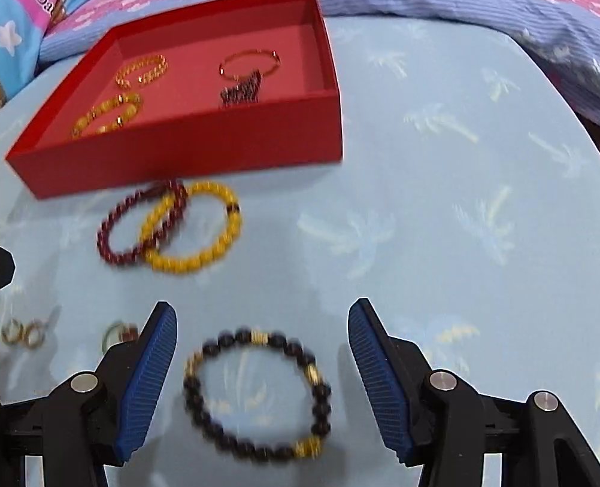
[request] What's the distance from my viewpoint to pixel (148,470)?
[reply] about 131 mm
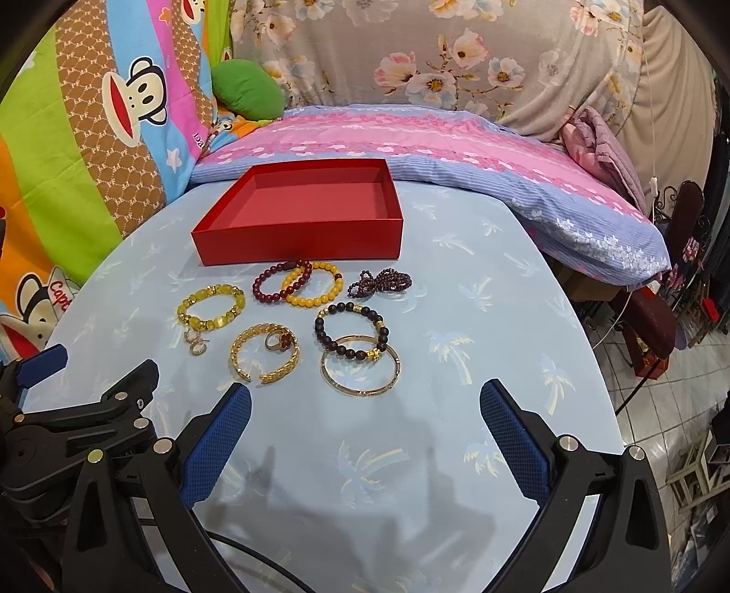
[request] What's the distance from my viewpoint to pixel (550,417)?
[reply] about 178 mm
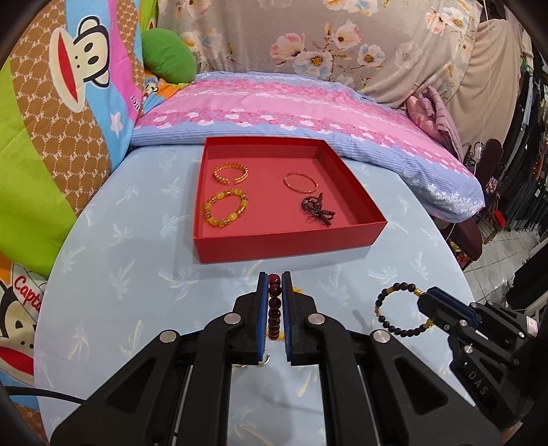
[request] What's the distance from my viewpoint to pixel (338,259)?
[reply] about 266 mm
